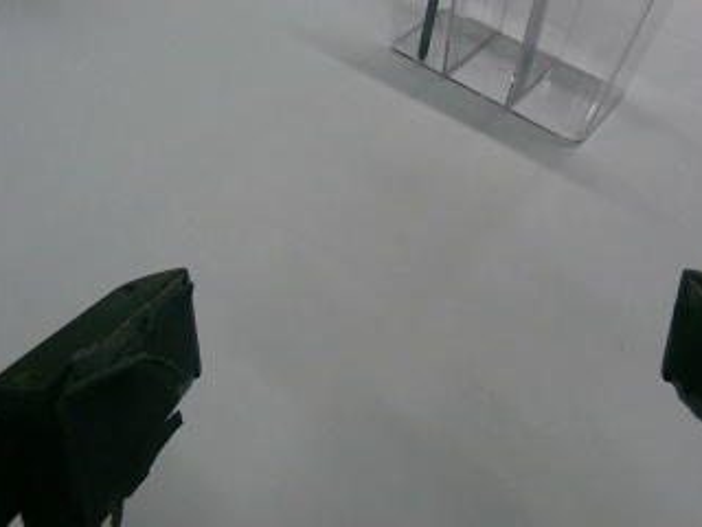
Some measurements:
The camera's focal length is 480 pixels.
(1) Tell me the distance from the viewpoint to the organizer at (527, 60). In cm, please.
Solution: around 22.2 centimetres
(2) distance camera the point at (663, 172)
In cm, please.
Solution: around 22.5 centimetres
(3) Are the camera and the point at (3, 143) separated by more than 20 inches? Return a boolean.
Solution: false
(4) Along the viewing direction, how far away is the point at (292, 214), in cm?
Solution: around 22.2 centimetres
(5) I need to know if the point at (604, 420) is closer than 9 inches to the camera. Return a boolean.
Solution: true
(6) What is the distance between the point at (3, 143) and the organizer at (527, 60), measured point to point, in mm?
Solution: around 267 millimetres
